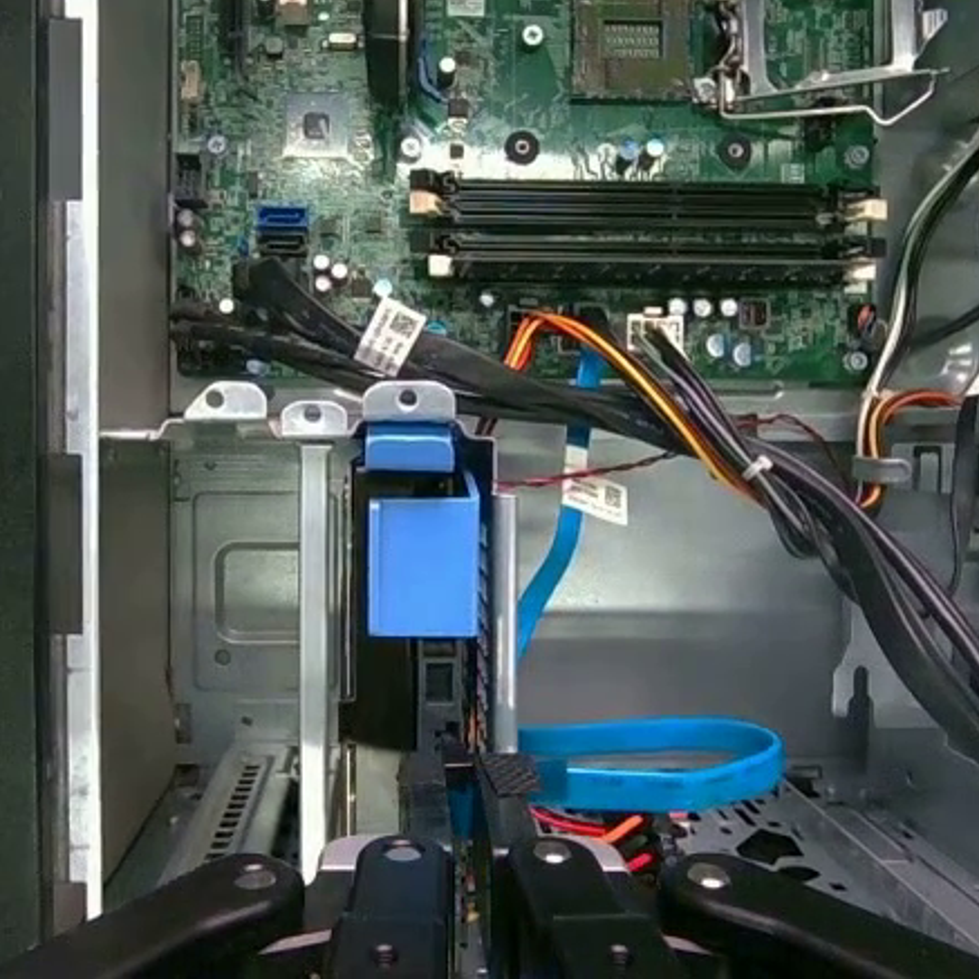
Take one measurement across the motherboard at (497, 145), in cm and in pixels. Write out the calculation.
Actual span ≈ 24.5 cm
Endpoints: (173, 145), (872, 145)
Span in pixels = 872 - 173 = 699 px
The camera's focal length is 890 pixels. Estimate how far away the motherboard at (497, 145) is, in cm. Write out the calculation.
Distance from the camera = focal length × actual span / span in pixels = 890 × 24.5 / 699 = 31.2 cm
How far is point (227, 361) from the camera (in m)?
0.302
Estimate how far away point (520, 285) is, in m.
0.304
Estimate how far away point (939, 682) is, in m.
0.207
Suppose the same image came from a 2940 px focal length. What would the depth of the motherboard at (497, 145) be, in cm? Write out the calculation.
Distance from the camera = focal length × actual span / span in pixels = 2940 × 24.5 / 699 = 103.0 cm
